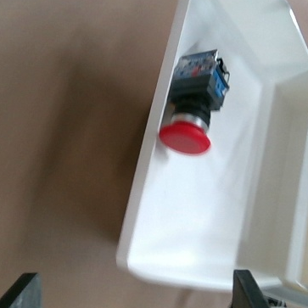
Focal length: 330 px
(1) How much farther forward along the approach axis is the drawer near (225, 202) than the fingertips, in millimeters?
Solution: roughly 200 millimeters
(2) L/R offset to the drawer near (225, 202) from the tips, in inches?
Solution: right by 3.2 inches
